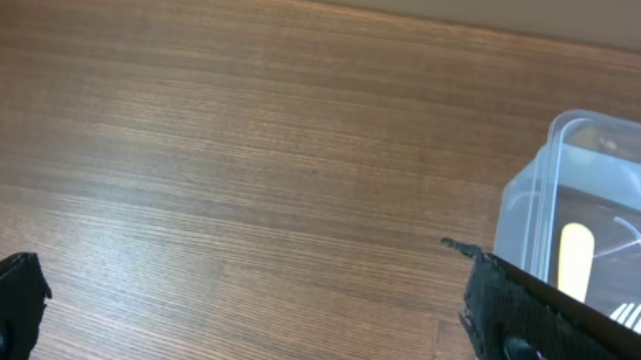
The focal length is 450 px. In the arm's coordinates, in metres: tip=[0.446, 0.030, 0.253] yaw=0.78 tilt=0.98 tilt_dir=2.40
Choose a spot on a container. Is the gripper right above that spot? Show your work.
Container: at (606, 180)
Spot straight below the gripper: (280, 342)
Error right in the picture ≈ 0.244 m
Error up in the picture ≈ 0.106 m
Picture right, in the arm's axes = (cos(yaw), sin(yaw)) = (cos(0.78), sin(0.78)) = (0.711, 0.703)
Picture up, in the arm's axes = (-sin(yaw), cos(yaw)) = (-0.703, 0.711)
Move = error right × picture right + error up × picture up = 0.244 × (0.711, 0.703) + 0.106 × (-0.703, 0.711) = (0.099, 0.247) m
Target = tip + move = (0.446, 0.030) + (0.099, 0.247) = (0.545, 0.277) m
Length of the move = √(0.099² + 0.247²) = 0.266 m
Lined up (within 0.02 m)? 0.266 ≥ 0.02, so no
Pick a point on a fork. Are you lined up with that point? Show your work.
Fork: at (633, 315)
Spot straight below the gripper: (280, 342)
Error right in the picture ≈ 0.252 m
Error up in the picture ≈ 0.018 m
Picture right, in the arm's axes = (cos(yaw), sin(yaw)) = (cos(0.78), sin(0.78)) = (0.711, 0.703)
Picture up, in the arm's axes = (-sin(yaw), cos(yaw)) = (-0.703, 0.711)
Move = error right × picture right + error up × picture up = 0.252 × (0.711, 0.703) + 0.018 × (-0.703, 0.711) = (0.167, 0.190) m
Target = tip + move = (0.446, 0.030) + (0.167, 0.190) = (0.613, 0.220) m
Length of the move = √(0.167² + 0.190²) = 0.253 m
Lined up (within 0.02 m)? 0.253 ≥ 0.02, so no
